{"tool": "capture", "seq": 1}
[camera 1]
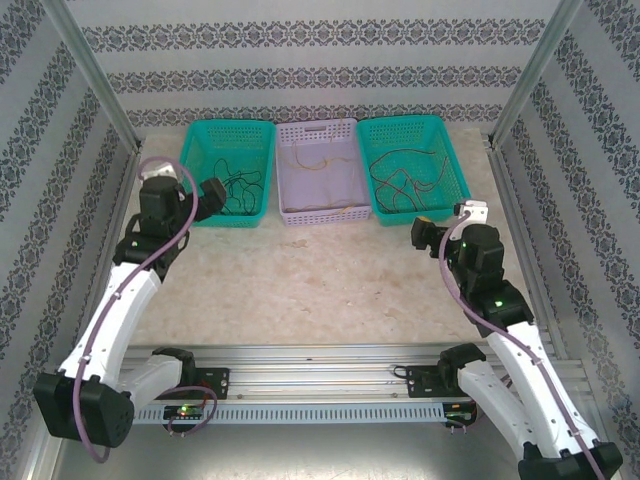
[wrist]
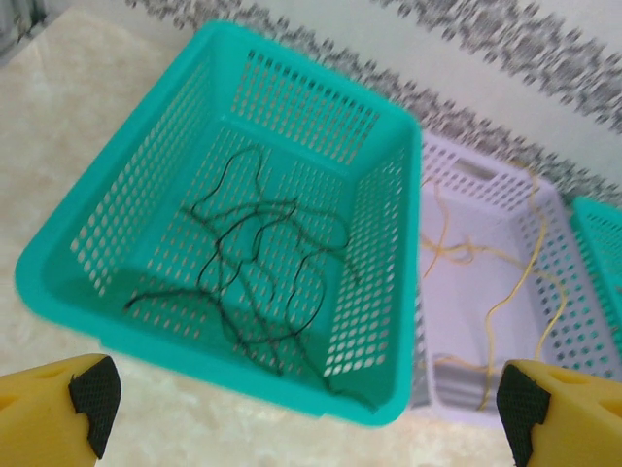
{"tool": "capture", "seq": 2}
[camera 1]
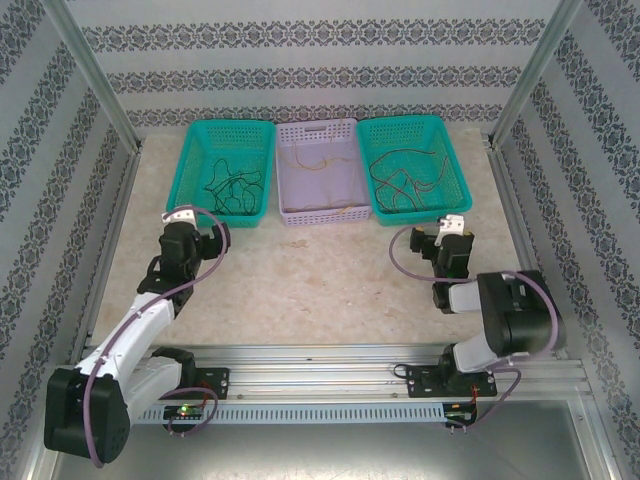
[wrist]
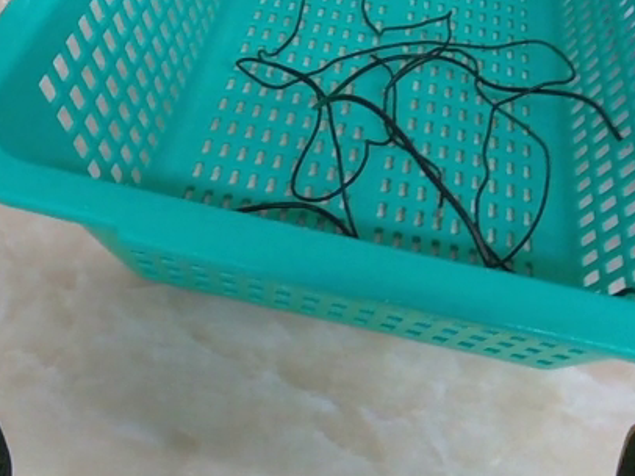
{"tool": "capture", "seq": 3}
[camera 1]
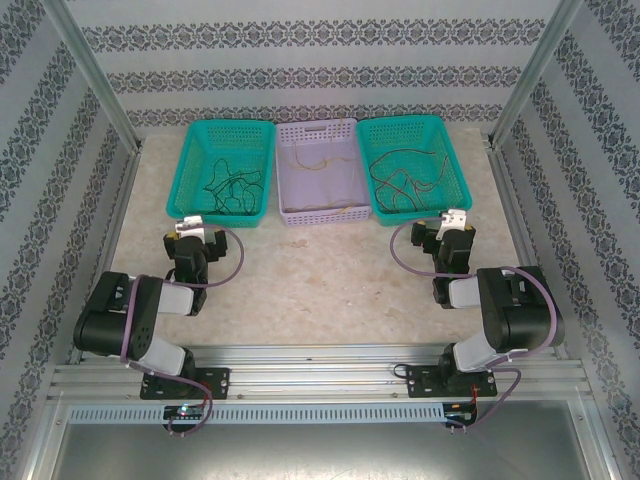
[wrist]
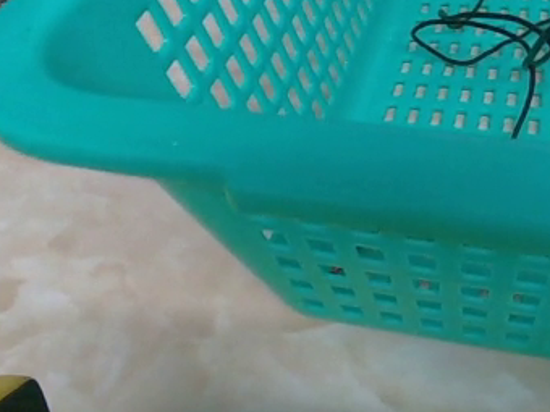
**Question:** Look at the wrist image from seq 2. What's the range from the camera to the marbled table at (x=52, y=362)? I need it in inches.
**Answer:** I'd estimate 9.4 inches.

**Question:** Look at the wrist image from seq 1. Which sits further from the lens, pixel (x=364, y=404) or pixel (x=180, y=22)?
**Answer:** That would be pixel (x=180, y=22).

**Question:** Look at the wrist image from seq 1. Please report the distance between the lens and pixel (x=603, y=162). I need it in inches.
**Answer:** Close to 21.3 inches.

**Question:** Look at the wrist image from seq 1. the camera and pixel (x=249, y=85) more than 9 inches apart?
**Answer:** yes

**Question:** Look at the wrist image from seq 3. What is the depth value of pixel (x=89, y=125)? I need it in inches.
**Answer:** Somewhere near 3.9 inches.

